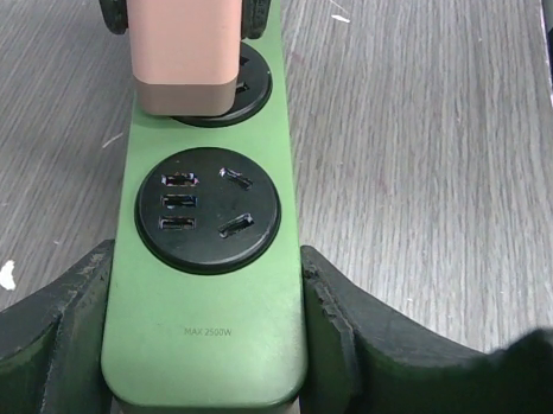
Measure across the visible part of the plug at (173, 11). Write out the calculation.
True span ≈ 2.5 cm
Edge pixels: (126, 11), (241, 11)
Apparent span = 241 − 126 = 115 px
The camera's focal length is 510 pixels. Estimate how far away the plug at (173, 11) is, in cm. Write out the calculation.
Distance from the camera = focal length × true span ÷ apparent span = 510 × 2.5 ÷ 115 = 11.1 cm
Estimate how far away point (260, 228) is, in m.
0.12
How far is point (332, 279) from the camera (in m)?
0.11
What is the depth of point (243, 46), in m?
0.15
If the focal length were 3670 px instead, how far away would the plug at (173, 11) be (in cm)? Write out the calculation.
Distance from the camera = focal length × true span ÷ apparent span = 3670 × 2.5 ÷ 115 = 79.8 cm
